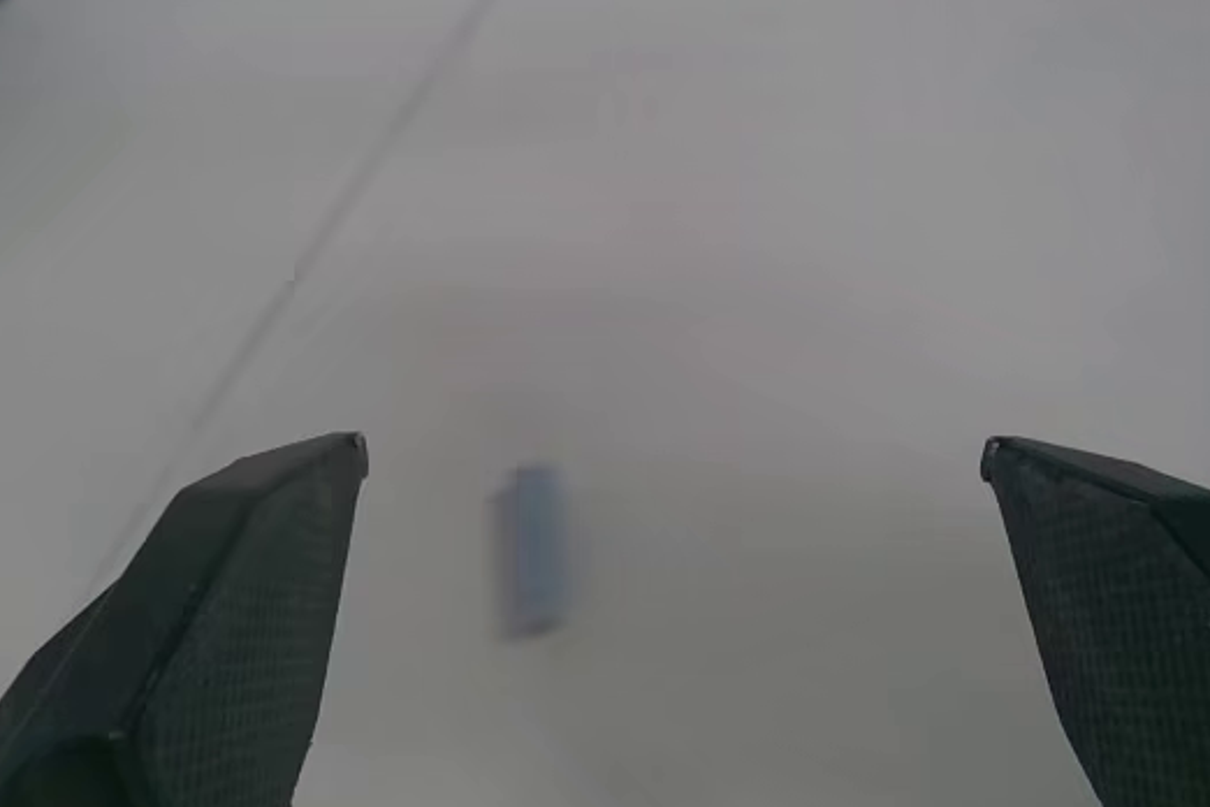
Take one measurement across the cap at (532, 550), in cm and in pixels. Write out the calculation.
Real span ≈ 1.4 cm
Edge pixels: (493, 553), (565, 548)
Span in pixels = √((565 − 493)² + (553 − 548)²) = 72 px
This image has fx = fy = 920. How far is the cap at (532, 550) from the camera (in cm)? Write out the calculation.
Distance = focal length × real span / span in pixels = 920 × 1.4 / 72 = 17.9 cm
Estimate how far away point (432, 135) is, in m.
0.242
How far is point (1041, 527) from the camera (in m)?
0.090
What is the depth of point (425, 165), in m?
0.238
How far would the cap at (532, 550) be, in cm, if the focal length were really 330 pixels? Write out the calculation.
Distance = focal length × real span / span in pixels = 330 × 1.4 / 72 = 6.4 cm
